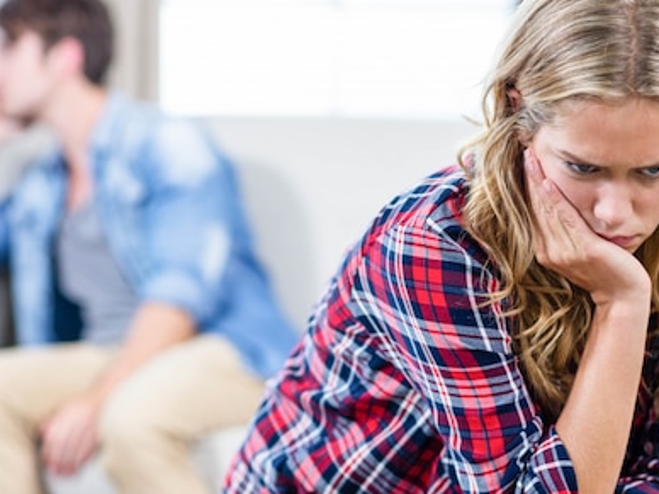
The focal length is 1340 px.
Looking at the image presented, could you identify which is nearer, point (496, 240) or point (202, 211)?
point (496, 240)

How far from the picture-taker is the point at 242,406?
2.04 m

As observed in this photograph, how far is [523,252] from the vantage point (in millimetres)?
1053

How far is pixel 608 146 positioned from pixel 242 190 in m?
1.46

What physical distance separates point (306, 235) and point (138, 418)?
0.55 metres

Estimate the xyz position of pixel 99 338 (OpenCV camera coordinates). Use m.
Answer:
(-0.39, 0.15, 2.27)

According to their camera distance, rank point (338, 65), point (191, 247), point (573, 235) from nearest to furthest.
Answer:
point (573, 235), point (191, 247), point (338, 65)

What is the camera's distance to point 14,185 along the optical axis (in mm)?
2466

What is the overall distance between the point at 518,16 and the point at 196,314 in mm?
1221

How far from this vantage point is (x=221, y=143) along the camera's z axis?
2.43 meters

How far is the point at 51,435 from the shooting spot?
2.00m

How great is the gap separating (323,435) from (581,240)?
0.97ft

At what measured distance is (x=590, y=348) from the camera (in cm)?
107

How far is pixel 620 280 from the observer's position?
106 centimetres

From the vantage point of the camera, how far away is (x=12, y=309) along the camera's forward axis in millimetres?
2482

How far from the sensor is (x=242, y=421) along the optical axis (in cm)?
204

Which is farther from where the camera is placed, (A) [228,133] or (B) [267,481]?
(A) [228,133]

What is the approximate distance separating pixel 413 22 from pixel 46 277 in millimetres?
2249

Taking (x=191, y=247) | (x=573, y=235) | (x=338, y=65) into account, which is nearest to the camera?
(x=573, y=235)

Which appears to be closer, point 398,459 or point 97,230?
point 398,459

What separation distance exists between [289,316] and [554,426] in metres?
1.32

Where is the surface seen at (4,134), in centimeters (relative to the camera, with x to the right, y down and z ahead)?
(-60, -21, 249)

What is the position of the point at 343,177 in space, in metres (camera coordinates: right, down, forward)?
(0.03, -0.12, 2.38)
